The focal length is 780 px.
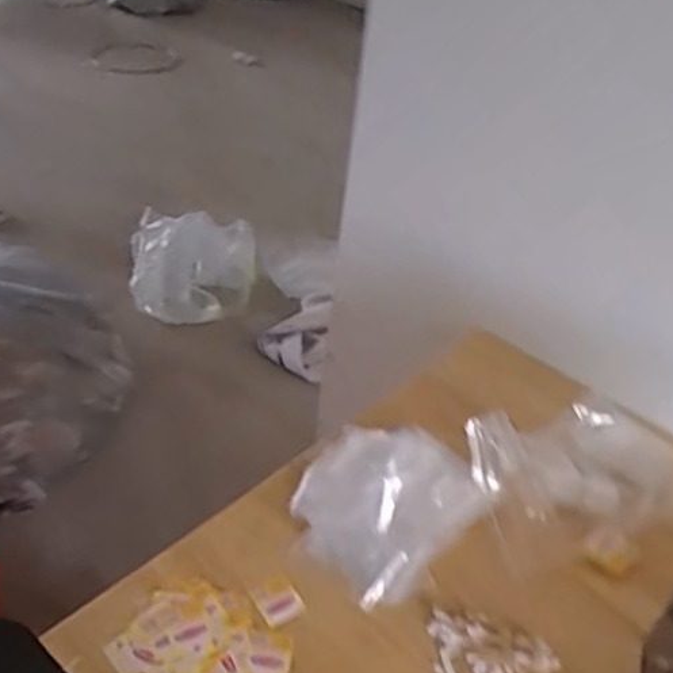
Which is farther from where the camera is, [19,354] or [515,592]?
[19,354]

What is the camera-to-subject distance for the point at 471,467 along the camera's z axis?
822 mm

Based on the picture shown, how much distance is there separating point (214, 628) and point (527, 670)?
0.904 feet

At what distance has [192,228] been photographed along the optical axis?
1882 mm

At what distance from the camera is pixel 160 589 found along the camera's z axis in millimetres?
703

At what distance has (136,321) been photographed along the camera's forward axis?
1.84 metres

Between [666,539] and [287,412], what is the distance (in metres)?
1.04

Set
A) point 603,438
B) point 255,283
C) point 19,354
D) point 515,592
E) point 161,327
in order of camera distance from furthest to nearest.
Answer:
point 255,283 > point 161,327 > point 19,354 > point 603,438 > point 515,592

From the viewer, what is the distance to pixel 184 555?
73.4 cm

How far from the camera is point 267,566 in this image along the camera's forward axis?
73.5cm

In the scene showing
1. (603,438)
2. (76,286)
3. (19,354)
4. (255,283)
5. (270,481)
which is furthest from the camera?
(255,283)

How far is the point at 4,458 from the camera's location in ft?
4.53

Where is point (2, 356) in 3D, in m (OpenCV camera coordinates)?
(-0.636, 0.040, 1.489)

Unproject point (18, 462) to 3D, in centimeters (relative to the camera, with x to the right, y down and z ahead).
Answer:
(-57.1, 22.7, 139.6)

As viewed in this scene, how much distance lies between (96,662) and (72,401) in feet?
3.12

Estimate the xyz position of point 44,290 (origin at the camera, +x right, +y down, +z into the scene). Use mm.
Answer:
(-602, -93, 1617)

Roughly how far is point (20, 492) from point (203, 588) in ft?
2.72

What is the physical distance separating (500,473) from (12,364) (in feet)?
3.47

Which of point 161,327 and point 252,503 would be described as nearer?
point 252,503

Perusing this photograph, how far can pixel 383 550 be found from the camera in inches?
29.53

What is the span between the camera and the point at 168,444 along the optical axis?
1622mm

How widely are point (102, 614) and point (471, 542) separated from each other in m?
0.35

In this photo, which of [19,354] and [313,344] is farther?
[313,344]
